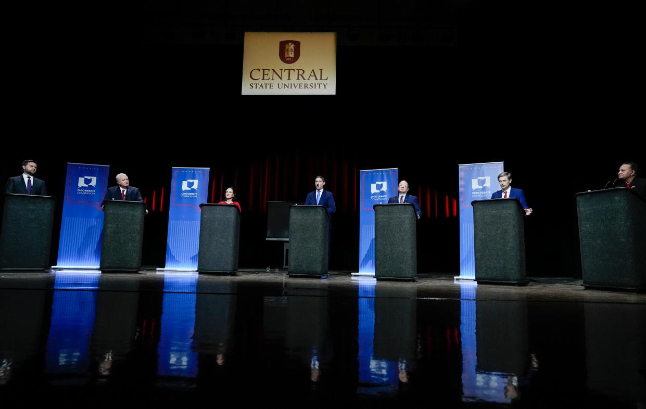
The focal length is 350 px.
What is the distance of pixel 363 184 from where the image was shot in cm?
617

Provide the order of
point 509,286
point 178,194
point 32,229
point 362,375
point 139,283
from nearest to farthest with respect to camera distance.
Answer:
point 362,375 < point 139,283 < point 509,286 < point 32,229 < point 178,194

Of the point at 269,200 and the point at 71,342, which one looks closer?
the point at 71,342

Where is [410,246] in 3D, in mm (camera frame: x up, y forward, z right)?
(-508, 4297, 1061)

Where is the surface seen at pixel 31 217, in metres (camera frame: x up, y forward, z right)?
(-0.16, 4.31, -3.54)

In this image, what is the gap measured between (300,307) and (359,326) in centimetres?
53

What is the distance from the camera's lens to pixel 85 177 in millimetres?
6070

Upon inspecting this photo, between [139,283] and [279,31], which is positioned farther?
[279,31]

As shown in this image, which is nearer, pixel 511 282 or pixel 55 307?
pixel 55 307

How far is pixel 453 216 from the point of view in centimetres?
665

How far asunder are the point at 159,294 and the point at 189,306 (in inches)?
25.6

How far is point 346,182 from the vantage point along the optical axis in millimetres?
7172

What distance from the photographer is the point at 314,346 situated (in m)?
0.88

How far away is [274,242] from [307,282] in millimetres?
3748

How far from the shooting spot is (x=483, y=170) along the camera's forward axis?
5289mm

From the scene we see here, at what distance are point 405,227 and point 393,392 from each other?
3844 mm

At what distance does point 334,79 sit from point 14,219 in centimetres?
501

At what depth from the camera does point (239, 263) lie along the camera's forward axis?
23.9 feet

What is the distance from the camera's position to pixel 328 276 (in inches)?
199

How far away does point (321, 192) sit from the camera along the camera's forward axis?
523cm

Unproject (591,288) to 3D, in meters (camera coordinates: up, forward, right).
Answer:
(-0.77, 3.27, 2.48)

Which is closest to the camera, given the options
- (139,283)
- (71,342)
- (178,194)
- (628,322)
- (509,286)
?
(71,342)

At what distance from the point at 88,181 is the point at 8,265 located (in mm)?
2267
